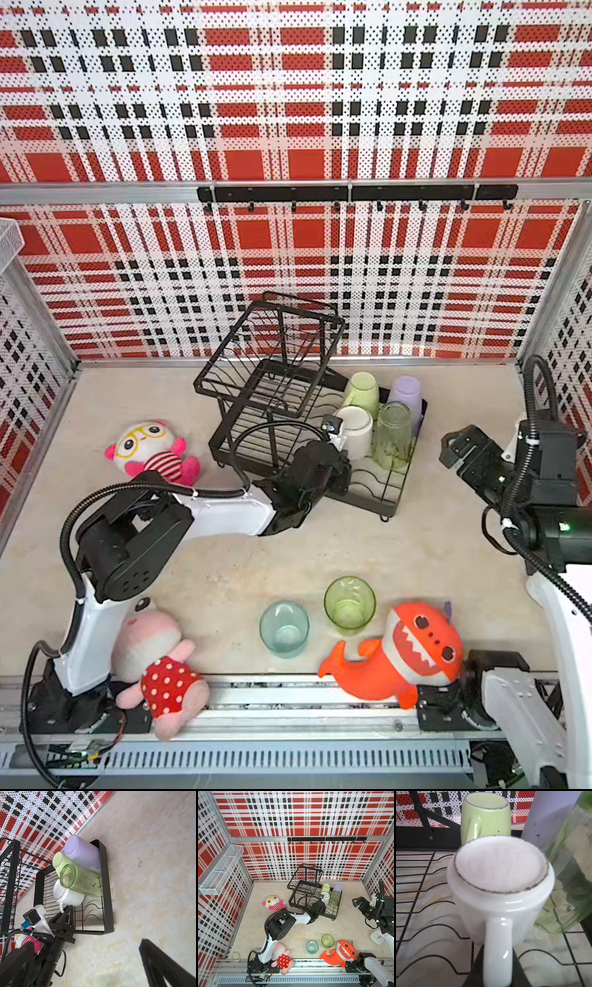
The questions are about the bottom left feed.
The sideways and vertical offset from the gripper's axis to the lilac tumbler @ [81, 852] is 0.02 m left and 0.03 m up.
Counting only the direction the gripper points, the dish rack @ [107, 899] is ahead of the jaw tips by 0.23 m.
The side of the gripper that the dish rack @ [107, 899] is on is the right.
